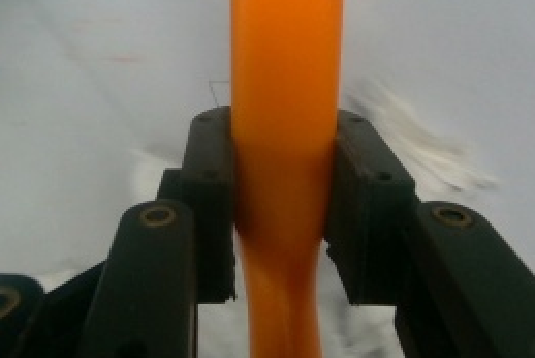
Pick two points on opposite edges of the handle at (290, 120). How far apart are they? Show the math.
True size ≈ 2.1 cm
Edges: (232, 120), (335, 120)
Apparent size = 335 - 232 = 103 px
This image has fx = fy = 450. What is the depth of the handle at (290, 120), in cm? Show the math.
Distance = focal length · true size / apparent size = 450 · 2.1 / 103 = 9.2 cm
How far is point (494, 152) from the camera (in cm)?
17.9
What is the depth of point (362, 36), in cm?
20.4
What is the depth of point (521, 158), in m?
0.18
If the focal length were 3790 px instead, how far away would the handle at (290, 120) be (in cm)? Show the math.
Distance = focal length · true size / apparent size = 3790 · 2.1 / 103 = 77.3 cm
